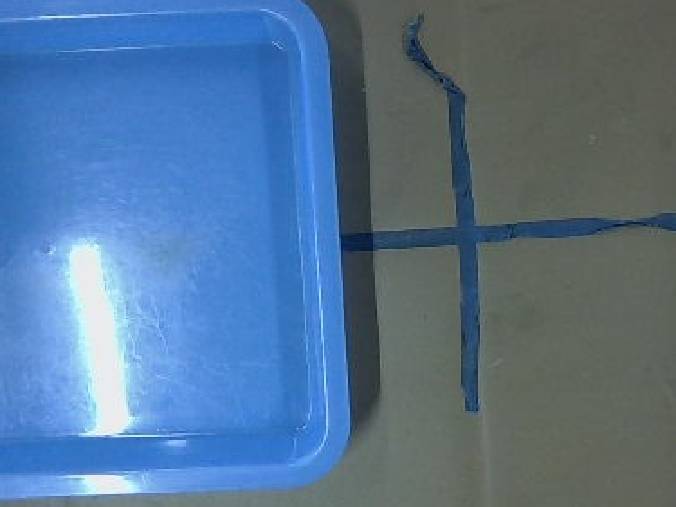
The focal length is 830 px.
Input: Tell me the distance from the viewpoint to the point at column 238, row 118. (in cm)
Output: Approx. 46.7 cm
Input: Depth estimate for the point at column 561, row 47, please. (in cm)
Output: Approx. 43.9 cm
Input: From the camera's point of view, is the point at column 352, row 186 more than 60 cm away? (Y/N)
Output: N
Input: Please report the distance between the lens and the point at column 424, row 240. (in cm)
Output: Approx. 46.2 cm
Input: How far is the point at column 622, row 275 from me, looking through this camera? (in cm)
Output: Approx. 44.9 cm
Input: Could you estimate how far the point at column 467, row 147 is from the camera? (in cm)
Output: Approx. 45.3 cm
